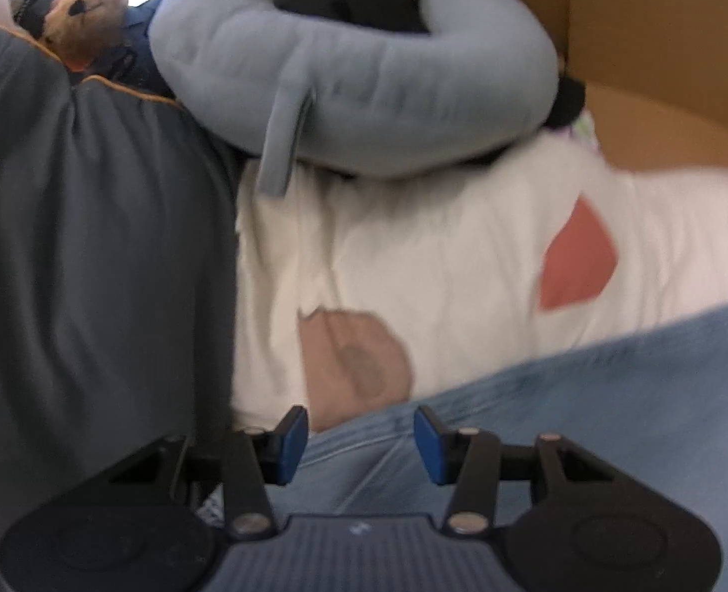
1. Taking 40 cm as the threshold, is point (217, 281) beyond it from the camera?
no
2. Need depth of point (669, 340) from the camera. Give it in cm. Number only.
17
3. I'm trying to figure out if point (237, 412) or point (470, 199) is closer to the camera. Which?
point (470, 199)
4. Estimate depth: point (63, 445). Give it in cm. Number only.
14
